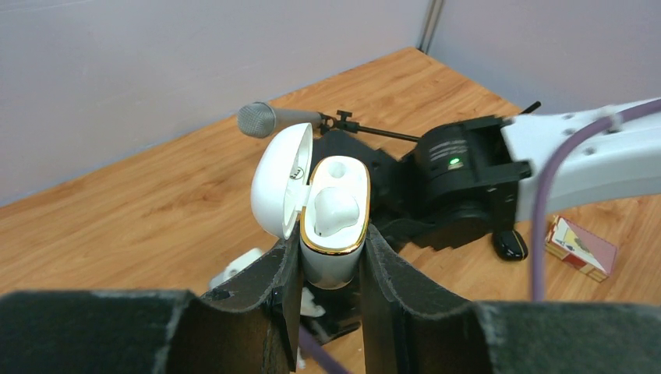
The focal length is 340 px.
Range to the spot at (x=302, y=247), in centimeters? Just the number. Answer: 11.1
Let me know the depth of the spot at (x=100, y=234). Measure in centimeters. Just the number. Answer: 46.3
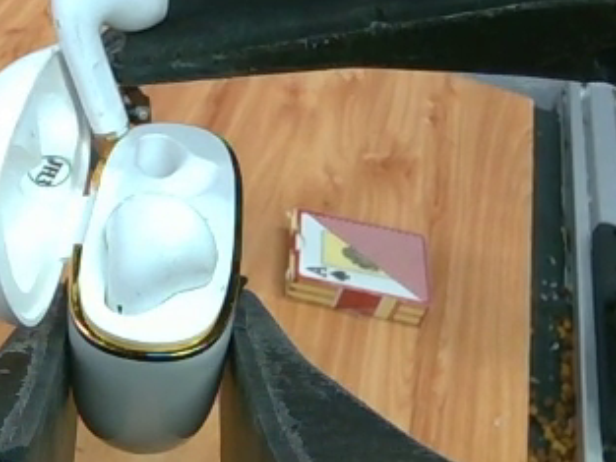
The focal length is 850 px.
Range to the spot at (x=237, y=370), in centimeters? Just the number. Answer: 11.2
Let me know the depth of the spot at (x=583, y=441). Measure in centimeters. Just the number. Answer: 54.9
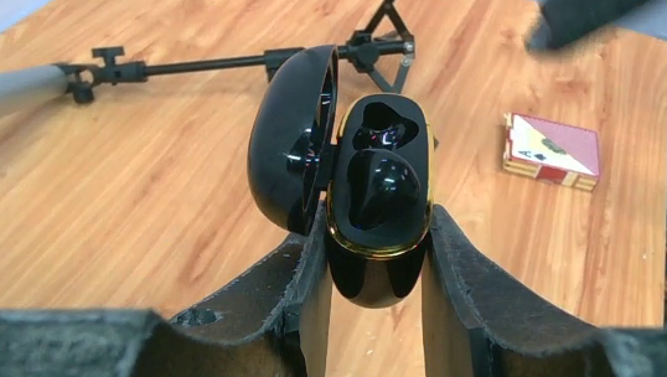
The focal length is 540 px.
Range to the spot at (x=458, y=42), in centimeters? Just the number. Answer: 63.1
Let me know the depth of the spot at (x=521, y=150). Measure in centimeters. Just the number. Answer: 49.9
